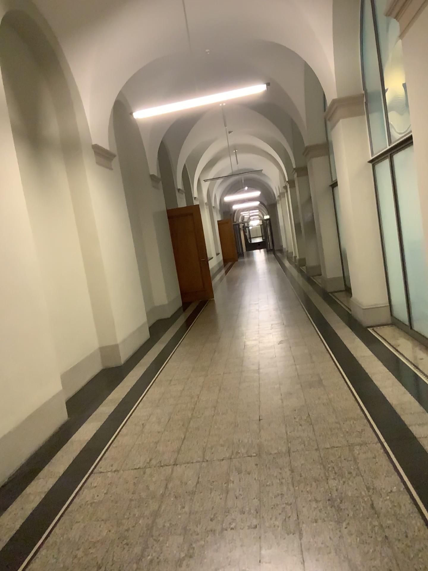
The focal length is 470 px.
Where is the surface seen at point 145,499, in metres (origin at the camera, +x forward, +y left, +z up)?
(2.90, 0.43, -1.32)

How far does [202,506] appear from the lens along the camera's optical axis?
273 centimetres

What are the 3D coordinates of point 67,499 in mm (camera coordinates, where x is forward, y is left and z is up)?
(3057, 953, -1389)

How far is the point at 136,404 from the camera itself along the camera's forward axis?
15.2 ft

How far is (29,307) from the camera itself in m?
4.19

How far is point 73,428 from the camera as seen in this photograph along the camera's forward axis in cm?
425

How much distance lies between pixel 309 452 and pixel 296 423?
0.49 metres

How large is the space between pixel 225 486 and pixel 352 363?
2.40 m

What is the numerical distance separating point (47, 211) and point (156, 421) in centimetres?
240

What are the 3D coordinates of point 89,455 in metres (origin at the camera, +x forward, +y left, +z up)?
(3.68, 0.97, -1.33)

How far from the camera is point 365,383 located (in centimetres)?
427

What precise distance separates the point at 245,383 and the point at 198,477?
174 cm

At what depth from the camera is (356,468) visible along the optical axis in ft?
9.49

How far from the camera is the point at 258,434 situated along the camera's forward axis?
356 centimetres

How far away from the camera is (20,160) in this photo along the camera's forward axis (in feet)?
14.2

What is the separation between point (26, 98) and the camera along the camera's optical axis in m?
4.70

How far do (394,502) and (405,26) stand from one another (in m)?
3.20
